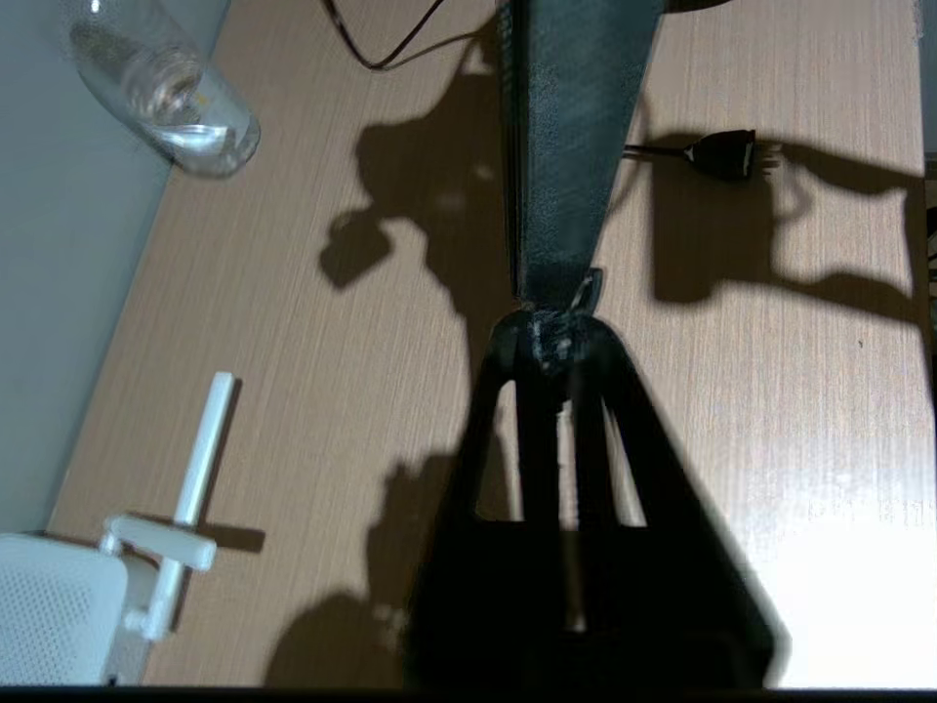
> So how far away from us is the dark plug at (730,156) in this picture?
35.3cm
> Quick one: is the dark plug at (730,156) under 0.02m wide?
Nope
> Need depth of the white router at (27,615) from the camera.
32.1cm
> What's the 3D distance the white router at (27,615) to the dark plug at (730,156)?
44.4cm
